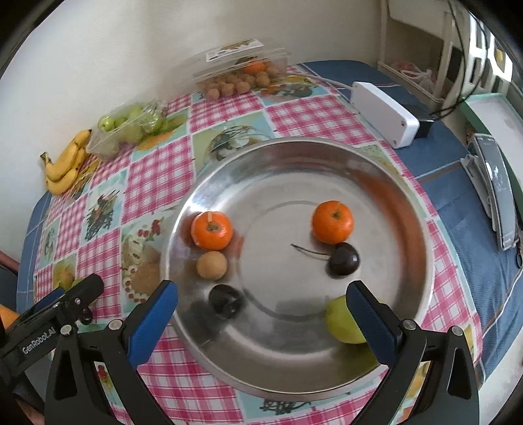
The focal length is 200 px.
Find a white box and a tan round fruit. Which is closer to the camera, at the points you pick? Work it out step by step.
White box: pixel (384, 115), depth: about 19.7 cm
Tan round fruit: pixel (211, 265), depth: about 16.3 cm
Depths: 16.3 < 19.7
Closer to the camera: tan round fruit
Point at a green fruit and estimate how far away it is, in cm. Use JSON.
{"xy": [344, 322], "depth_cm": 11.6}
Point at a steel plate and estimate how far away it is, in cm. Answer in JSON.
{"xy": [409, 210], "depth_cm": 14.1}
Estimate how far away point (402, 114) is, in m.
0.171
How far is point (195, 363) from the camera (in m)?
0.144
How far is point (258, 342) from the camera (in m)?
0.146
